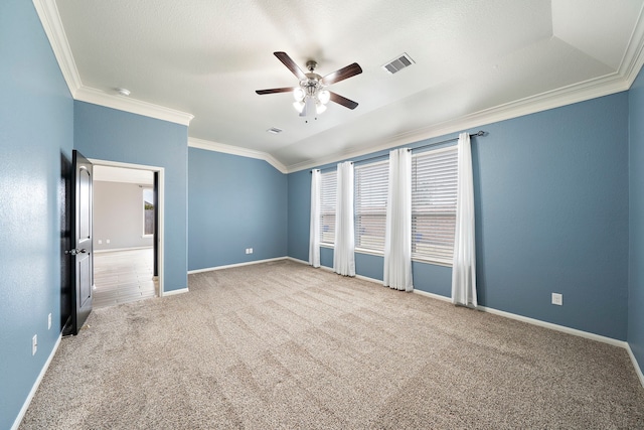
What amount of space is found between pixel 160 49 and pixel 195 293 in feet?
10.8

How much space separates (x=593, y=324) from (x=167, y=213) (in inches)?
218

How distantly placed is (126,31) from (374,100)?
8.76ft

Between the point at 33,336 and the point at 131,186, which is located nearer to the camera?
the point at 33,336

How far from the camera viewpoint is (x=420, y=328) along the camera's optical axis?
2686 mm

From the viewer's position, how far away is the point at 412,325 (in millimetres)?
2760

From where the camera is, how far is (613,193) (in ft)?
7.75

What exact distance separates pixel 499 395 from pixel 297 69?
2960mm

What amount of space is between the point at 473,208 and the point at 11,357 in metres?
4.37

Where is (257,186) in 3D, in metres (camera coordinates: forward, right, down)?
(6.01, -1.64, -0.71)

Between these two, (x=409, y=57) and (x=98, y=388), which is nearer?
(x=98, y=388)

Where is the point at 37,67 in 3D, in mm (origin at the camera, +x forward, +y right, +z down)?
(1832, -2188, -1131)

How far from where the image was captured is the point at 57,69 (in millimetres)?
2338

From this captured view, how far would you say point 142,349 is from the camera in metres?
2.27

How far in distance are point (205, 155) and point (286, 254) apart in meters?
3.22

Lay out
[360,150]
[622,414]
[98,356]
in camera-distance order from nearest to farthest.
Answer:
[622,414]
[98,356]
[360,150]

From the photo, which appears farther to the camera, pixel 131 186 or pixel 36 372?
pixel 131 186

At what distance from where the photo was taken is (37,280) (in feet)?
6.00

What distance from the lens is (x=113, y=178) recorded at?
809cm

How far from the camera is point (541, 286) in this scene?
275 cm

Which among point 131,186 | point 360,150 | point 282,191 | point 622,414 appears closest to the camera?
point 622,414

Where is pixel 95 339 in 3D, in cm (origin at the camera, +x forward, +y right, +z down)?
(243, -232, 127)

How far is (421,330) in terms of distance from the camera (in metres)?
2.64
